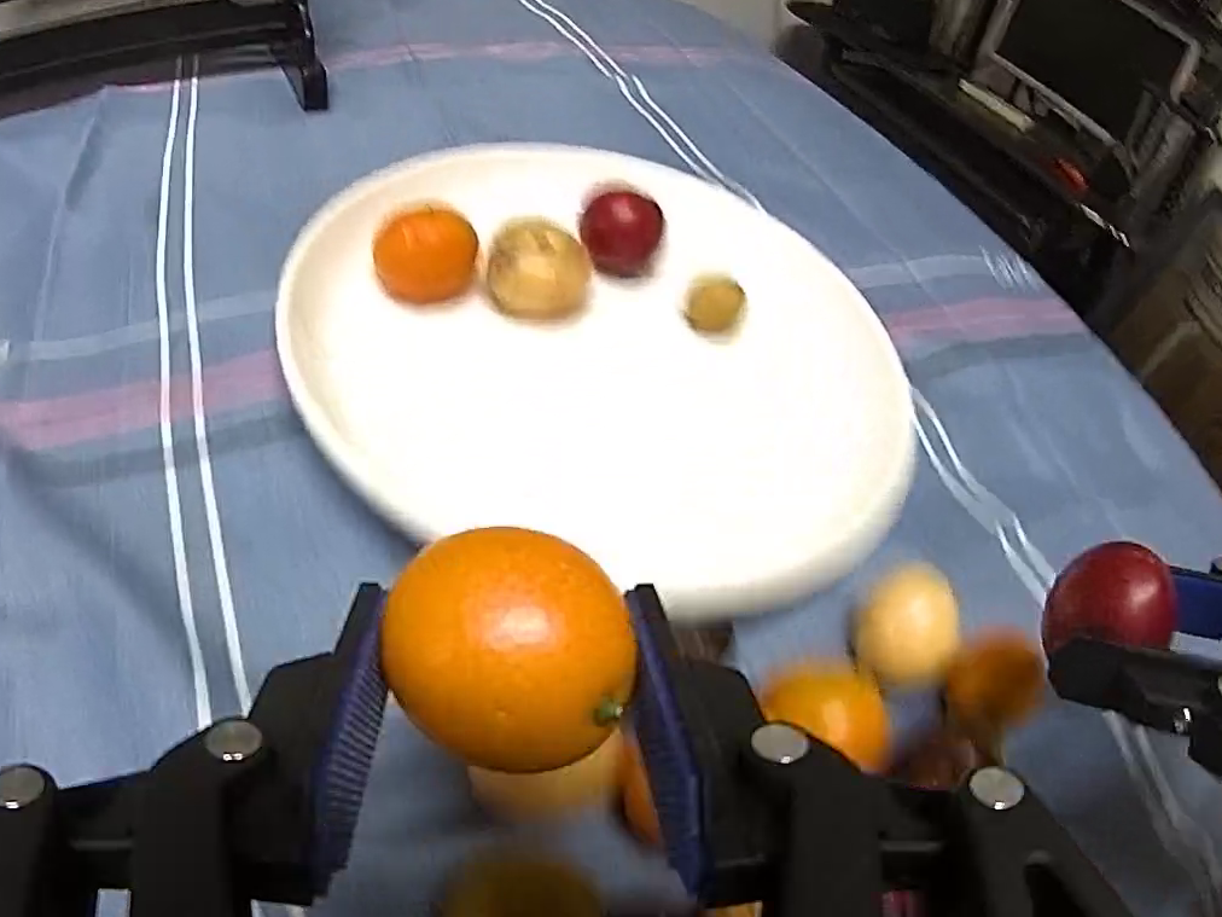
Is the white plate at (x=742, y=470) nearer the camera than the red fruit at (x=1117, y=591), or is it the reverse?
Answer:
It looks like the red fruit is nearer.
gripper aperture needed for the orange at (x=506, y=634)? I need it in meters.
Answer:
Something like 0.037 meters.
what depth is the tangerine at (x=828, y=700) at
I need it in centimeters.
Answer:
Roughly 18.3 centimeters from the viewpoint.
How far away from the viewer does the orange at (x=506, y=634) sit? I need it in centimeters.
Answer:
Maybe 9.5 centimeters.
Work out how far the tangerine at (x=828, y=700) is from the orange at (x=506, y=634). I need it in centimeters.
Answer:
That's roughly 13.6 centimeters.
